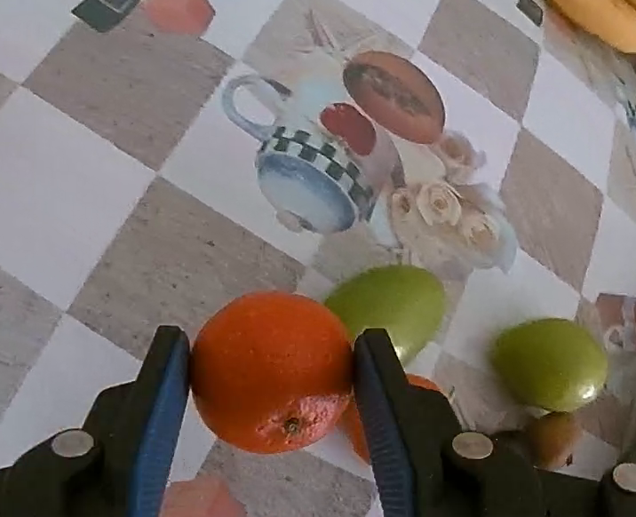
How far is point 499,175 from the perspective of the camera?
246mm

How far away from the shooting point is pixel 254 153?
0.674 ft

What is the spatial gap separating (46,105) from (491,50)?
8.54 inches

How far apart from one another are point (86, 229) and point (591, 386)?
0.205 meters

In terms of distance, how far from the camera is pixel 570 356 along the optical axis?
0.200 m

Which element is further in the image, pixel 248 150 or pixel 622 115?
pixel 622 115

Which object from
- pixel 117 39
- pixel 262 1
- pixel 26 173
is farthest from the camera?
pixel 262 1

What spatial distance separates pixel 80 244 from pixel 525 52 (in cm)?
24.4

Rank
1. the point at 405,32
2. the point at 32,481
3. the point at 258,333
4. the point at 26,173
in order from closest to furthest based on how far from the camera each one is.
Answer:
the point at 32,481 < the point at 258,333 < the point at 26,173 < the point at 405,32

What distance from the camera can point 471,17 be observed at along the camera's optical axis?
0.263m

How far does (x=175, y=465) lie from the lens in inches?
6.73

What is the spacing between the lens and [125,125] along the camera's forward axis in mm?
189

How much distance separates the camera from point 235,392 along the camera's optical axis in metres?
0.108

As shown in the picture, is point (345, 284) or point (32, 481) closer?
point (32, 481)

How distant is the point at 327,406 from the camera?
115mm

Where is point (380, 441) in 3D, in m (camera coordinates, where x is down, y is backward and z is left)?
(0.033, -0.094, -0.012)

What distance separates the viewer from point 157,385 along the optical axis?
0.297 ft

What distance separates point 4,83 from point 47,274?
0.253 feet

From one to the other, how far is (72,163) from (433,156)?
150 millimetres

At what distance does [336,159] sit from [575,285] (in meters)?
0.136

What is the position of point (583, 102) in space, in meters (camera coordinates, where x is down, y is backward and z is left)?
(-0.085, -0.281, -0.155)

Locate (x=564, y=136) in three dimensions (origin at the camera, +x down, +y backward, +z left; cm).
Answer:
(-6.2, -26.7, -13.4)

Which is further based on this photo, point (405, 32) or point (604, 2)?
point (604, 2)
